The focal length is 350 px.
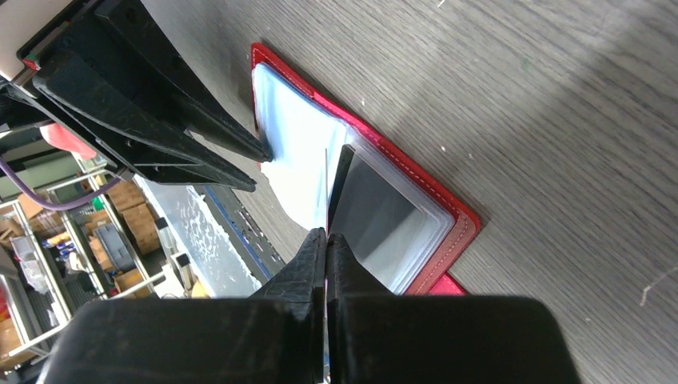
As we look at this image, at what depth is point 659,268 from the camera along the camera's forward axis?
0.10m

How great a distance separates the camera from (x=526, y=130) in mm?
109

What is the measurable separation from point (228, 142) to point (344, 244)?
143 mm

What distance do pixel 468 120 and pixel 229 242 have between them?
38.5 cm

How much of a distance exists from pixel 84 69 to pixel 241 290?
0.40m

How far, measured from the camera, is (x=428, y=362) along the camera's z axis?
0.03 m

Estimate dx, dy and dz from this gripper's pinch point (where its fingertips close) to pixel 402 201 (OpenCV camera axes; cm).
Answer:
(3.3, -1.6, 0.6)

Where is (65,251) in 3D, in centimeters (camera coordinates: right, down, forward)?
(-277.2, 56.8, 351.3)

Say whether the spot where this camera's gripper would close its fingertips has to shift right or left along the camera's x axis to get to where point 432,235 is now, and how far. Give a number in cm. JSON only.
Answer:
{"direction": "right", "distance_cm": 4.5}

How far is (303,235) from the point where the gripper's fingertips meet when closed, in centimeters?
12.7

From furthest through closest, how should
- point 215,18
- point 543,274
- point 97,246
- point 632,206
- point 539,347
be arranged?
1. point 97,246
2. point 215,18
3. point 543,274
4. point 632,206
5. point 539,347

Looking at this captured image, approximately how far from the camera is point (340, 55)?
6.18 inches

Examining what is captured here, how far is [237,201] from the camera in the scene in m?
0.37

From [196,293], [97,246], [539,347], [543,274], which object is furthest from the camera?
[97,246]

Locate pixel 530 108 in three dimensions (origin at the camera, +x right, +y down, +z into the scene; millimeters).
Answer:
(60, -27, 105)

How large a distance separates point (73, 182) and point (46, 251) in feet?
2.76

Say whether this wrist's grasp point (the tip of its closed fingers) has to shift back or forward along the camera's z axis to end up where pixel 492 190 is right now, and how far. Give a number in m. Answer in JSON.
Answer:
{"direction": "back", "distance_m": 0.022}

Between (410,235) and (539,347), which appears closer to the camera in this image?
(539,347)

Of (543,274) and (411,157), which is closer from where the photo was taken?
(543,274)

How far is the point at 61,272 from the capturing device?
3.50m

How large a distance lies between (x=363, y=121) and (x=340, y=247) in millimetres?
69

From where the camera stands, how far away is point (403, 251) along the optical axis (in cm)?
16.5

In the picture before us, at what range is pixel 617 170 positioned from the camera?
94 mm

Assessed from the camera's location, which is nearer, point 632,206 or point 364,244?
point 632,206

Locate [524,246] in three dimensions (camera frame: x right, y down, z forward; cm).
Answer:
(7.0, 1.8, 12.6)

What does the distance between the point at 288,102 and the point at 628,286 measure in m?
0.16

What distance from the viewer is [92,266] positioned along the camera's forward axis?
135.92 inches
